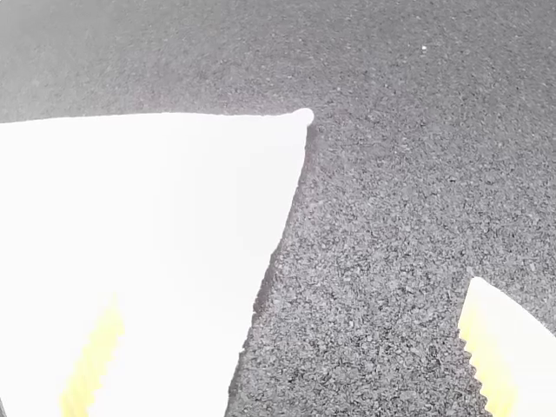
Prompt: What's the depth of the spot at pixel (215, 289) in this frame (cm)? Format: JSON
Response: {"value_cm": 21.7}

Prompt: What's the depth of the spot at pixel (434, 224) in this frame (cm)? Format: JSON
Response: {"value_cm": 21.1}

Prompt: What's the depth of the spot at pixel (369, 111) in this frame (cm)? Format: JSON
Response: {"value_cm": 25.9}

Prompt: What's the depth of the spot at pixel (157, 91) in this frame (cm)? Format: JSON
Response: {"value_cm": 31.3}

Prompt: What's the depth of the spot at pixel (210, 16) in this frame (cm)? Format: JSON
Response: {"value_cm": 35.8}

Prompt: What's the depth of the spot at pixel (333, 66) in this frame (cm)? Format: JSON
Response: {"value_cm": 28.7}

